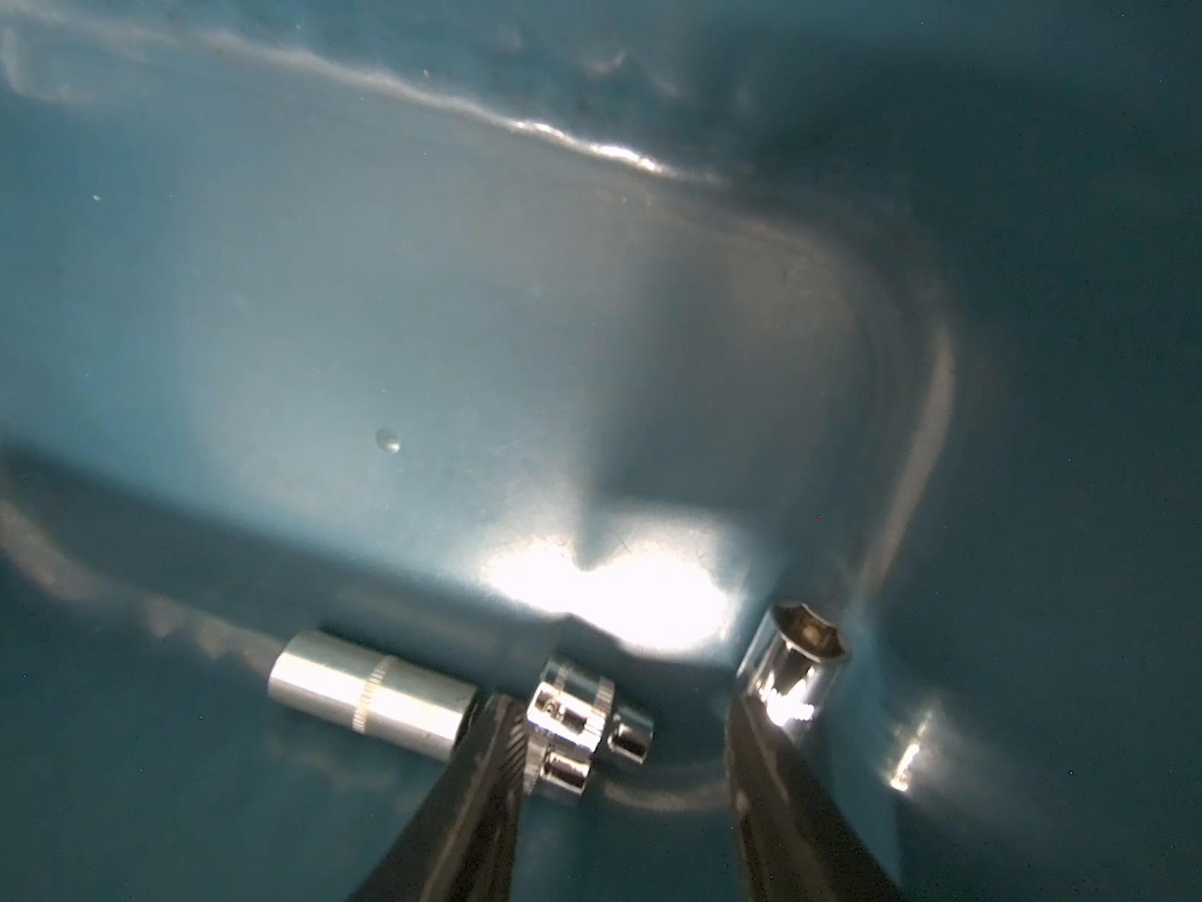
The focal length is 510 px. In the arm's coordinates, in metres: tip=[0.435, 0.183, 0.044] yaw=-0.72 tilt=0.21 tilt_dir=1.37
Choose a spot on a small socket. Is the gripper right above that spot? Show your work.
Small socket: pixel (579, 723)
Where the gripper would land: (649, 640)
Error right in the image ≈ -0.014 m
Error up in the image ≈ -0.013 m
Image right, in the arm's axes = (cos(yaw), sin(yaw)) = (cos(-0.72), sin(-0.72)) = (0.752, -0.659)
Image up, in the arm's axes = (-sin(yaw), cos(yaw)) = (0.659, 0.752)
Move = error right × image right + error up × image up = -0.014 × (0.752, -0.659) + (-0.013) × (0.659, 0.752) = (-0.019, -0.001) m
Target = tip + move = (0.435, 0.183) + (-0.019, -0.001) = (0.416, 0.182) m
Length of the move = √((-0.019)² + (-0.001)²) = 0.019 m
Lined up (within 0.02 m)? 0.019 < 0.02, so yes
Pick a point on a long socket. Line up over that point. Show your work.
Long socket: pixel (372, 704)
Where the gripper would land: (649, 640)
Error right in the image ≈ -0.065 m
Error up in the image ≈ -0.014 m
Image right, in the arm's axes = (cos(yaw), sin(yaw)) = (cos(-0.72), sin(-0.72)) = (0.752, -0.659)
Image up, in the arm's axes = (-sin(yaw), cos(yaw)) = (0.659, 0.752)
Move = error right × image right + error up × image up = -0.065 × (0.752, -0.659) + (-0.014) × (0.659, 0.752) = (-0.058, 0.032) m
Target = tip + move = (0.435, 0.183) + (-0.058, 0.032) = (0.377, 0.215) m
Length of the move = √((-0.058)² + 0.032²) = 0.066 m
Lined up to begin with (within 0.02 m)? 0.066 ≥ 0.02, so no
